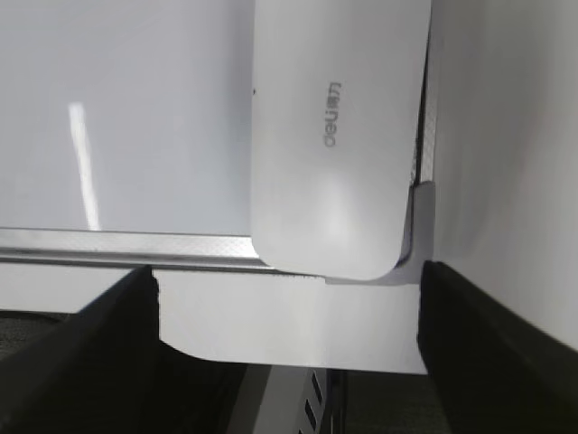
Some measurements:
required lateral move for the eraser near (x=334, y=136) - Right
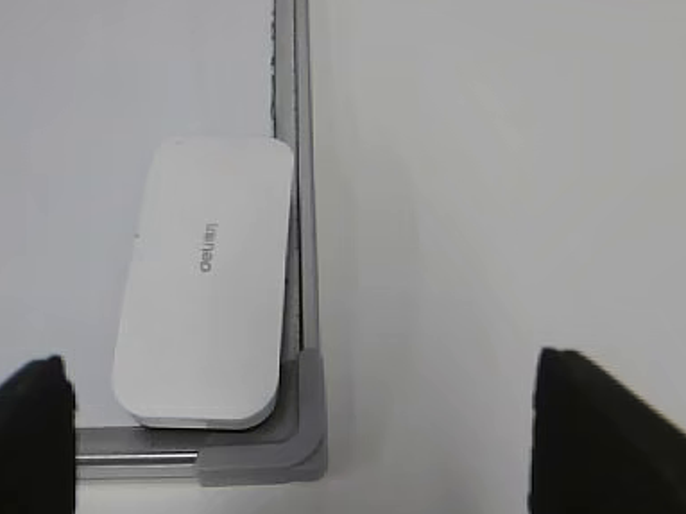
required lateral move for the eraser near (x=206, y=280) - Left
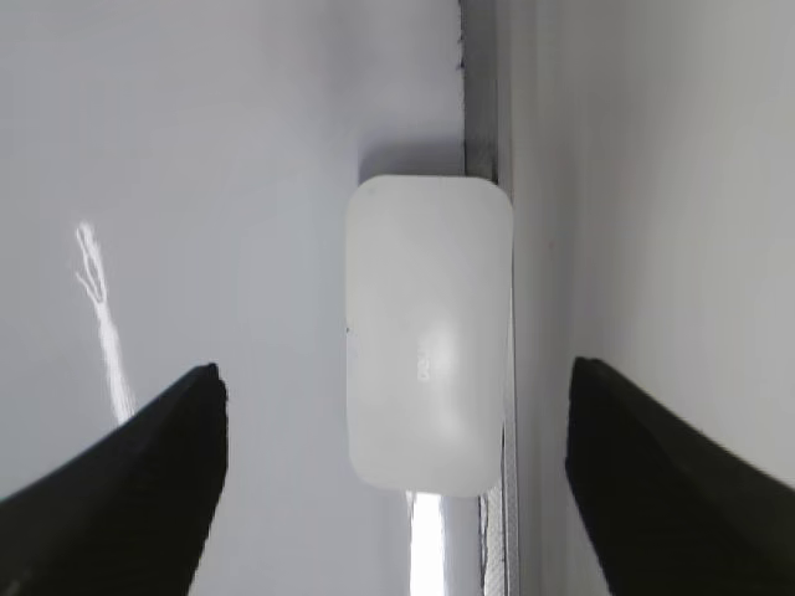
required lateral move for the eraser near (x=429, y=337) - Right
